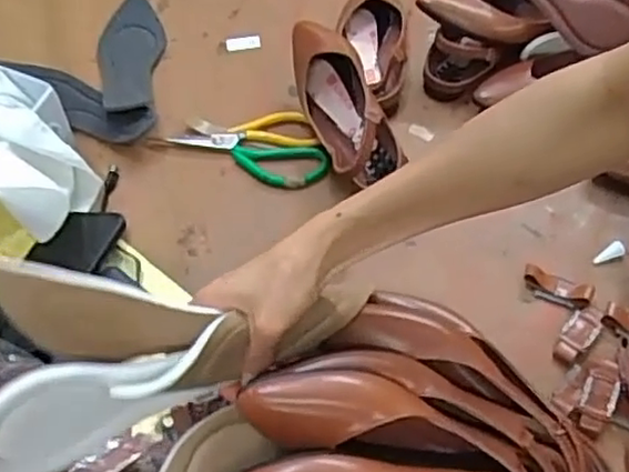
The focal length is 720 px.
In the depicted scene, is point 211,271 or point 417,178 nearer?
point 417,178

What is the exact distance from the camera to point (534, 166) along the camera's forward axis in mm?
447

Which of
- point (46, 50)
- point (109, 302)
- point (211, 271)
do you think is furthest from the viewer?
point (46, 50)

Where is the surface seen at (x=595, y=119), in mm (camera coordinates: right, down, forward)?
(170, -71, 422)

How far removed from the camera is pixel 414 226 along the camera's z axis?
47.6 centimetres

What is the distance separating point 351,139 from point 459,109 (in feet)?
0.46

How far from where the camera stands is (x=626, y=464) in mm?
564

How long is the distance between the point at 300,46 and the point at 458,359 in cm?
42.8

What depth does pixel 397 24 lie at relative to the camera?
0.88 m

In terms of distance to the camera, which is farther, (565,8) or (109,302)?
(565,8)

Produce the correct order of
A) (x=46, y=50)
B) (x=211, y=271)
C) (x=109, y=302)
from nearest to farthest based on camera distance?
(x=109, y=302) → (x=211, y=271) → (x=46, y=50)

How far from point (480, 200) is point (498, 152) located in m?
0.04

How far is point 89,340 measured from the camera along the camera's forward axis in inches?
19.08

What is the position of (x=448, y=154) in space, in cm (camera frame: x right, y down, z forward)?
(8.6, -5.2, 45.5)

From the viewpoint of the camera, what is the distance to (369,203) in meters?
0.47

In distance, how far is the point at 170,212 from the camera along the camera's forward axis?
74.3 centimetres

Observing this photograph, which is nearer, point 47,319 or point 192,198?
point 47,319

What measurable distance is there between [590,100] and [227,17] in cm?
61.5

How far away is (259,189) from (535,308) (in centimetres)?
30.5

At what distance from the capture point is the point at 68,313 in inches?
18.42

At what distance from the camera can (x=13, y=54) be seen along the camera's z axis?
0.90 metres

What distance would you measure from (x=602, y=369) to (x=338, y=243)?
28.0 centimetres

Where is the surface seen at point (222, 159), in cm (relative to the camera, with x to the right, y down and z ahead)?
(-9.7, -8.3, 78.5)
